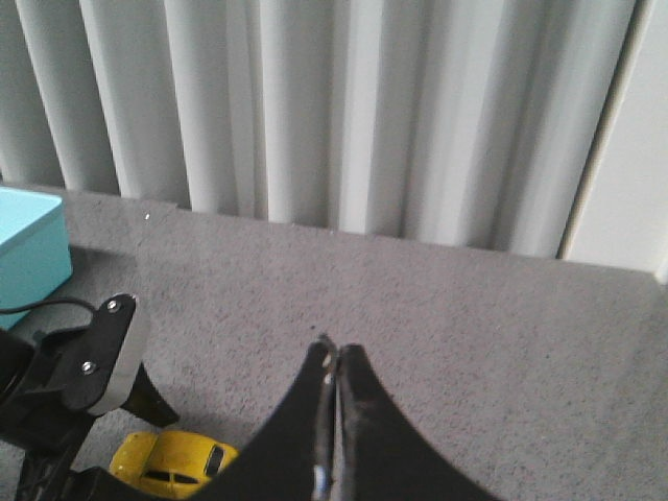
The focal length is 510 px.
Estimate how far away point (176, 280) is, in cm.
62.4
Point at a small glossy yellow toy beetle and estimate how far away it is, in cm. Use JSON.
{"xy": [168, 464], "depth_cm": 38.5}
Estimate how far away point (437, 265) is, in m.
0.669
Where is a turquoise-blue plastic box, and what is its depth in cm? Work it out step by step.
Location: (36, 263)
Edge pixels: (36, 193), (36, 300)
Size in pixels = 300 - 193 = 107 px
Physical size ≈ 12.2 cm
Distance from the camera = focal length · physical size / size in pixels = 510 · 12.2 / 107 = 58.1 cm
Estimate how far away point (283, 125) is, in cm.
67.1
